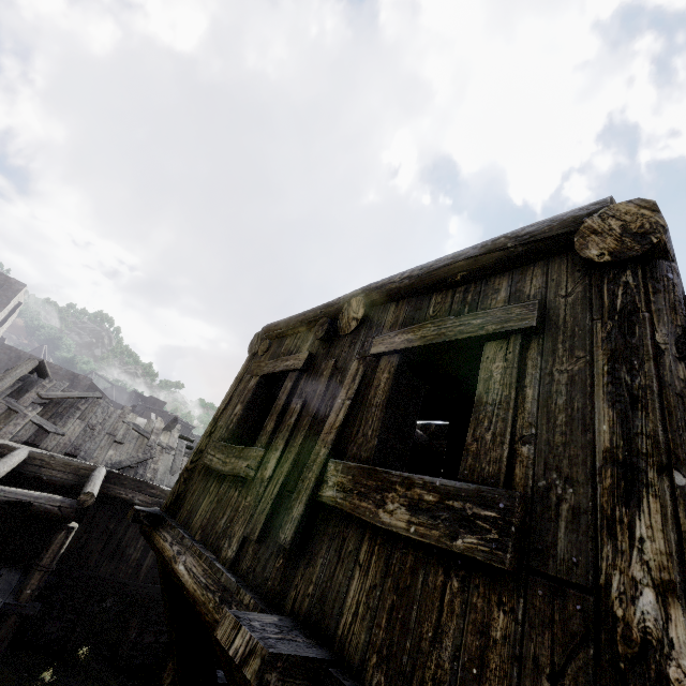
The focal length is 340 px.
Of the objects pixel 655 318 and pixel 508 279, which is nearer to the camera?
pixel 655 318

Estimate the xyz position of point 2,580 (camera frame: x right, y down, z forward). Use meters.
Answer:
(-9.01, 6.29, 9.09)

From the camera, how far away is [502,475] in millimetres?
1647

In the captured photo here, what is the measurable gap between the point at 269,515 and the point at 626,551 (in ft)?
7.49

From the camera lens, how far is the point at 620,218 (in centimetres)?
196

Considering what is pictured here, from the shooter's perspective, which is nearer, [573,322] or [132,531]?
[573,322]

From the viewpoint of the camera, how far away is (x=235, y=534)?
113 inches

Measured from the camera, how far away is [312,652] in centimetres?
168

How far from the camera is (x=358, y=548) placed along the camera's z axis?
2035 mm

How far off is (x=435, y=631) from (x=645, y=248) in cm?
213

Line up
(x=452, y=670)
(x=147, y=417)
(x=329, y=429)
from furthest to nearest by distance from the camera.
(x=147, y=417) > (x=329, y=429) > (x=452, y=670)

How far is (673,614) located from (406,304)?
8.01 feet

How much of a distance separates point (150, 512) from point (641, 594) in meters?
4.35

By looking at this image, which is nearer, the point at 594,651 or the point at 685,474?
the point at 594,651

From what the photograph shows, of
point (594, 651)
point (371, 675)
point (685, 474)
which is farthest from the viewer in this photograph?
point (371, 675)

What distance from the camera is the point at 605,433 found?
147cm

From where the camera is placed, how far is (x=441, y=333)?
8.00ft

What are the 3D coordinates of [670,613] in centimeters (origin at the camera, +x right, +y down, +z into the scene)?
(102, 85, 107)

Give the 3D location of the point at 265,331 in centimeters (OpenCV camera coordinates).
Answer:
(-118, -17, 521)

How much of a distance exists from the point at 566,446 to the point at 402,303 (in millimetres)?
1907

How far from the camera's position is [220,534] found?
10.2 feet

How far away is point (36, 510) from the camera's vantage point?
9078mm

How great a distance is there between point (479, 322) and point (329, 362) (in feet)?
5.29
